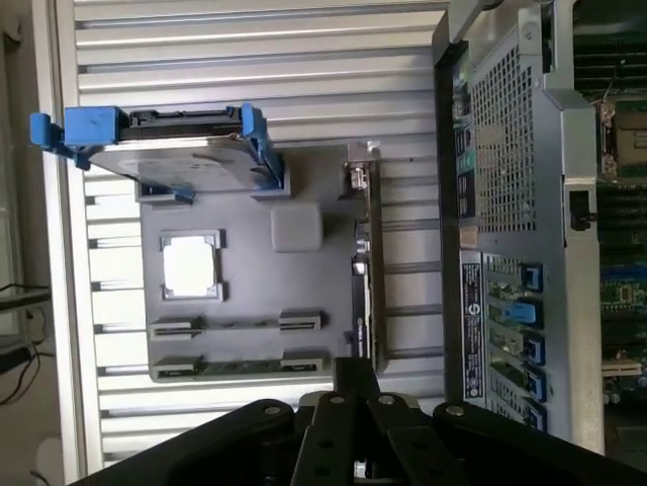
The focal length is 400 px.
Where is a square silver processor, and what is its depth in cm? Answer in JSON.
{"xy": [192, 272], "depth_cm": 34.3}
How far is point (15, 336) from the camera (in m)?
1.130
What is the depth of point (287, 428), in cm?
9.7
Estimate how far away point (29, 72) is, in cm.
121.0
